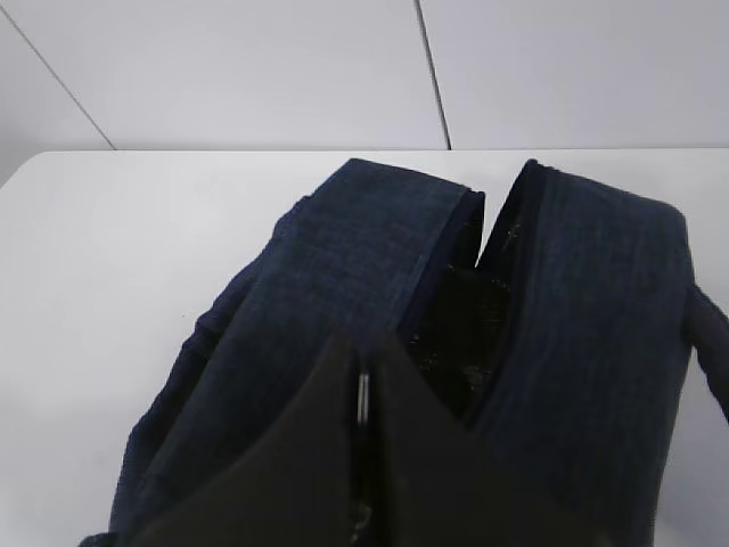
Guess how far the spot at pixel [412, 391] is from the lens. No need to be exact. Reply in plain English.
I'd estimate 9 centimeters.
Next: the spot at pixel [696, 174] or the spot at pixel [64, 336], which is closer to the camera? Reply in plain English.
The spot at pixel [696, 174] is closest.
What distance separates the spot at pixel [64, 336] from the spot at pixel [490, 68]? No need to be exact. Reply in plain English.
Estimated: 41 centimeters.
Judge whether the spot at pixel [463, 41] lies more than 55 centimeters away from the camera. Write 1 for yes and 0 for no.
0
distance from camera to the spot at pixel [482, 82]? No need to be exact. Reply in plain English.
Roughly 41 centimeters from the viewpoint.
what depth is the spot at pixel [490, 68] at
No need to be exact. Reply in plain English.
Roughly 40 centimeters from the viewpoint.
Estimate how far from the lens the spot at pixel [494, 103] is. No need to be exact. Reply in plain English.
Maybe 43 centimeters.
